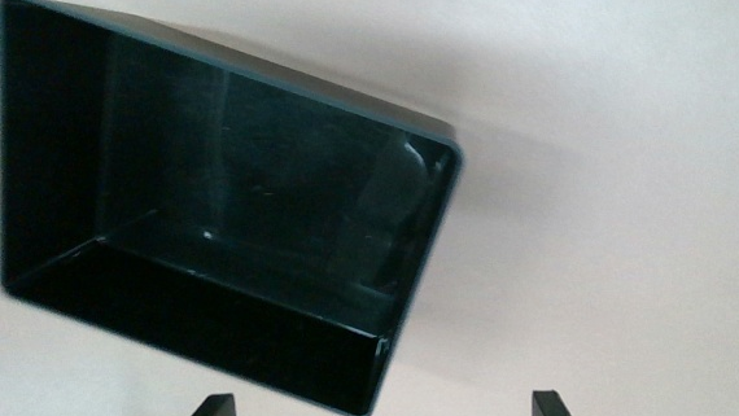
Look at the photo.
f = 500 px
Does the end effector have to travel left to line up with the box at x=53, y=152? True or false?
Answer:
true
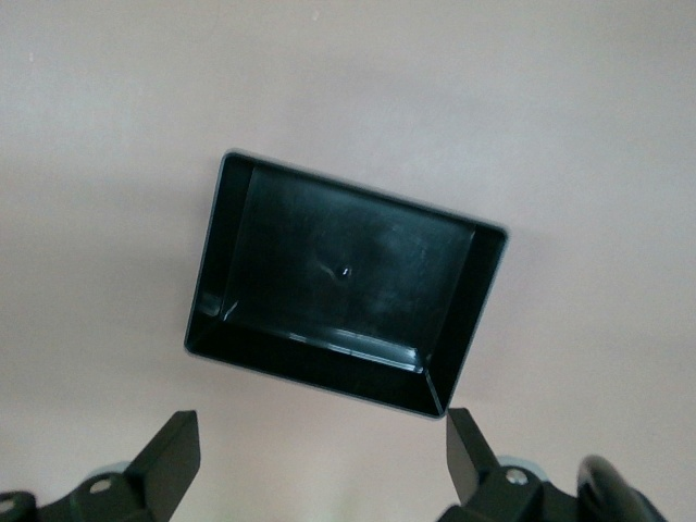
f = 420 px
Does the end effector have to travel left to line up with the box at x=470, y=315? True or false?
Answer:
false
